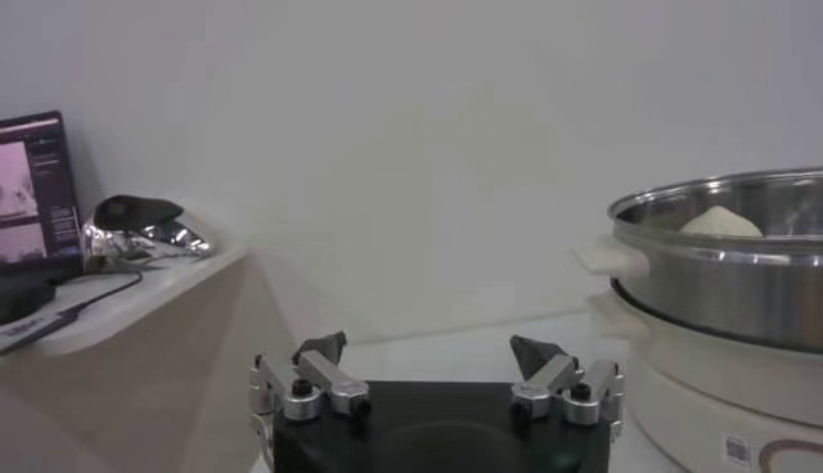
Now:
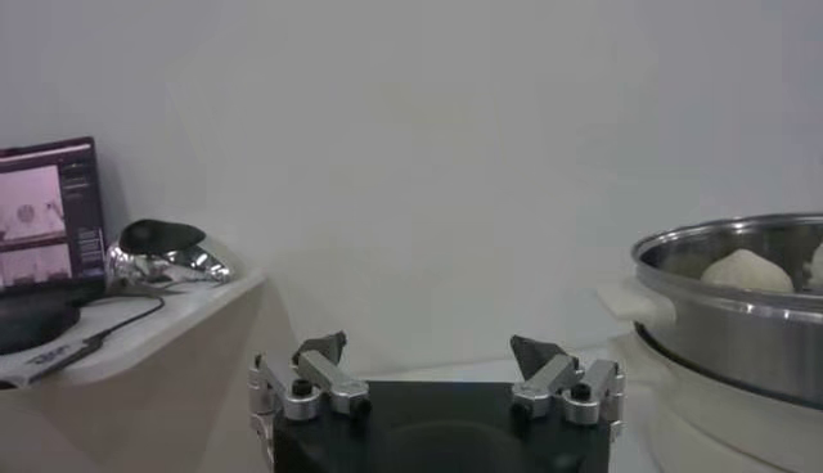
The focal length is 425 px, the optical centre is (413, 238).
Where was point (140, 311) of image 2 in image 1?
[117, 286]
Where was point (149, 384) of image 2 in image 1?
[134, 364]
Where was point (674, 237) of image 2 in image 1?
[651, 197]
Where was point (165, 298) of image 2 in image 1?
[143, 273]
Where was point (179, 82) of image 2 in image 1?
[149, 53]
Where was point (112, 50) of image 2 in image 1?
[75, 18]
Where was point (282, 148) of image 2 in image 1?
[259, 119]
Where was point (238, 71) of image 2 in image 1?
[210, 40]
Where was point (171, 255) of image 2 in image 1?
[149, 230]
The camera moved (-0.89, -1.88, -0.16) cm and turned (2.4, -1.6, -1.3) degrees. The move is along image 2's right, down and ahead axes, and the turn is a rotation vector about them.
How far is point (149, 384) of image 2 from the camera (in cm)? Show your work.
Same point in image 1: (134, 364)
Lens distortion: small
Corrected for the turn = (134, 364) rotated by (-2.4, 1.6, 1.3) degrees = (144, 375)
Shift in y = 375 - 384 = -9 px, too small to triangulate
Depth by eye ≈ 78.0 cm
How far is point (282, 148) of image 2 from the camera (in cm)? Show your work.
Same point in image 1: (259, 119)
Lens distortion: small
Corrected for the turn = (259, 119) rotated by (-2.4, 1.6, 1.3) degrees = (276, 136)
Shift in y = 136 - 148 = -12 px
Pixels from centre = 136 - 238 = -102 px
Depth = (focal length * move down - pixels from centre * move ahead) / shift = (425 * (-1.88) - (-102) * (-0.16)) / (-12) = (-799 - 16.32) / (-12) = -815.32 / (-12) = 67.9 cm
